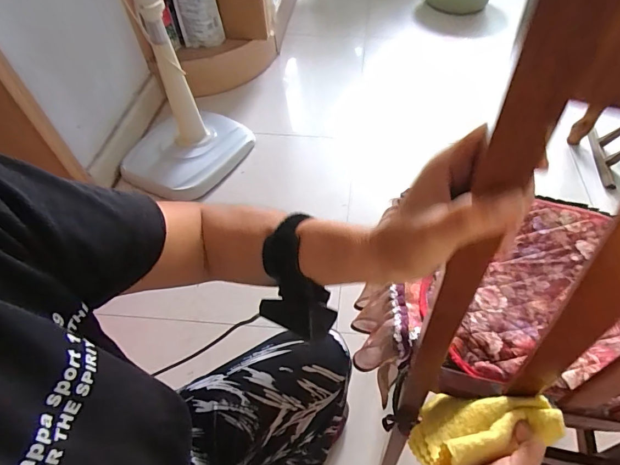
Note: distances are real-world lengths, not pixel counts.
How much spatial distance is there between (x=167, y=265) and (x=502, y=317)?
441 mm

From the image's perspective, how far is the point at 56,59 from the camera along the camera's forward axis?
1271 millimetres

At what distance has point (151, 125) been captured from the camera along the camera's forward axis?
137.5 centimetres

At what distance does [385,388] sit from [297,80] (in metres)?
1.903

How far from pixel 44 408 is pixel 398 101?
2199 mm

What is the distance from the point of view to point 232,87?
64.67 inches

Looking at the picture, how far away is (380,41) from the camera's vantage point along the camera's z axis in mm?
2057

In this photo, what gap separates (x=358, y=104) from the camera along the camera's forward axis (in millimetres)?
2182

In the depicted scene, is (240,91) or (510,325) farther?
(240,91)

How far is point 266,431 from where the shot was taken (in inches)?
19.90

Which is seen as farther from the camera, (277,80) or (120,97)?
(277,80)

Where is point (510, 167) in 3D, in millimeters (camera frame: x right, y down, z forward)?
(96, -31, 182)

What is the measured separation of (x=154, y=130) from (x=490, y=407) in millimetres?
1301

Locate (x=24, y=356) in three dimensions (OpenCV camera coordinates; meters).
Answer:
(-0.150, 0.066, 0.221)

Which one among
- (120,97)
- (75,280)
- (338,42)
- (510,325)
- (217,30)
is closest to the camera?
(75,280)

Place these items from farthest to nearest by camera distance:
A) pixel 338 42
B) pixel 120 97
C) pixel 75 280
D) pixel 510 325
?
1. pixel 338 42
2. pixel 120 97
3. pixel 510 325
4. pixel 75 280

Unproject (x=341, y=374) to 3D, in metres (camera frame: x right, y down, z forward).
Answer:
(0.046, 0.203, 0.551)

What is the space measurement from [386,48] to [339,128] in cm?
46.8

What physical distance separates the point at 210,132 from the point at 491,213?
1.332 m

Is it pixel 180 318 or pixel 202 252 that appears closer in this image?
pixel 202 252

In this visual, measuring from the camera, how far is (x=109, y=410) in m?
0.260

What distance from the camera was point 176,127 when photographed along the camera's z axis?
1.360 meters

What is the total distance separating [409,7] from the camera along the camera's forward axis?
1949 mm
